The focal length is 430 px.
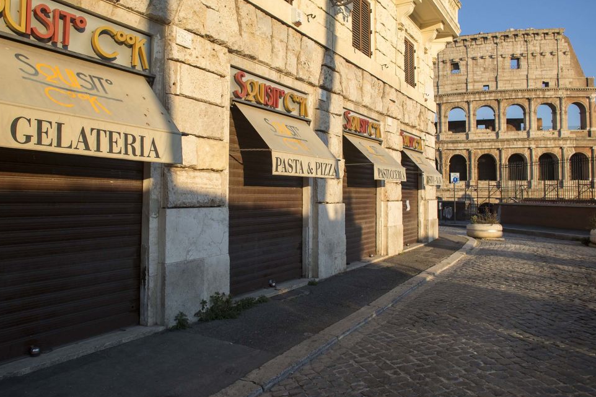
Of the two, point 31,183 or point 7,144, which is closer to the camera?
point 7,144

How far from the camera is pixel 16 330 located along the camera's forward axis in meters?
4.08

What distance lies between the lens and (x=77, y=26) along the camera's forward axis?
4411 millimetres

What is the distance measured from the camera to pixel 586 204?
2016 centimetres

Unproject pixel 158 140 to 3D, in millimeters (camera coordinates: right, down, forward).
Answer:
(-1551, -643, 4672)

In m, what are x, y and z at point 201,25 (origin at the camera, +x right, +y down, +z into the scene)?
(-1.32, -2.37, 5.69)

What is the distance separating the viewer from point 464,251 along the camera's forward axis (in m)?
13.6

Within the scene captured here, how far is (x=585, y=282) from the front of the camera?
8839 mm

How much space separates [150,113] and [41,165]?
1.25m

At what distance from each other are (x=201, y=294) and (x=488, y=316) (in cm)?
400

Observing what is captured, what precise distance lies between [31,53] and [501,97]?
46.8m

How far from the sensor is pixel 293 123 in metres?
7.74

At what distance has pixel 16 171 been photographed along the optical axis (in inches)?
159

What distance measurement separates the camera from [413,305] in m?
6.91

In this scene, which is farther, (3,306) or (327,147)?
(327,147)

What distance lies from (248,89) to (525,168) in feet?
136

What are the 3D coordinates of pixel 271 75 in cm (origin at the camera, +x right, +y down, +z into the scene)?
(-46, -213, 726)

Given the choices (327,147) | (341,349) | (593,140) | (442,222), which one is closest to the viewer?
(341,349)

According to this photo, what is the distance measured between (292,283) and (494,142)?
134 feet

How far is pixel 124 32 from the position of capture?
4.92m

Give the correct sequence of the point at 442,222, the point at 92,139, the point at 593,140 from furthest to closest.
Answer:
the point at 593,140 → the point at 442,222 → the point at 92,139

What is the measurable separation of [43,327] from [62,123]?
6.92 feet

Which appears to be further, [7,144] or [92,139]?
[92,139]
